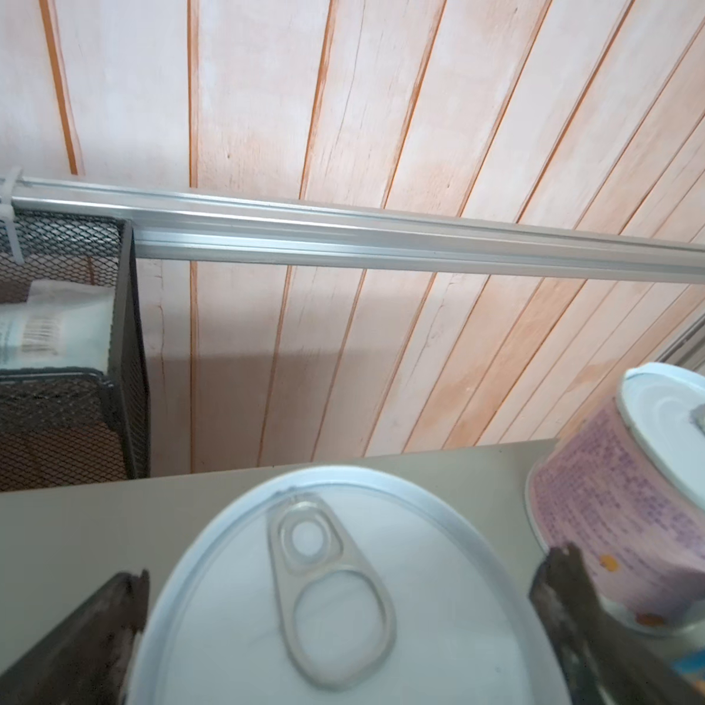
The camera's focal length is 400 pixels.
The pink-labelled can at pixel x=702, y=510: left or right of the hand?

right

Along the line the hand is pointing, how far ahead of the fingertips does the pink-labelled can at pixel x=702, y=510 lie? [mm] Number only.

21

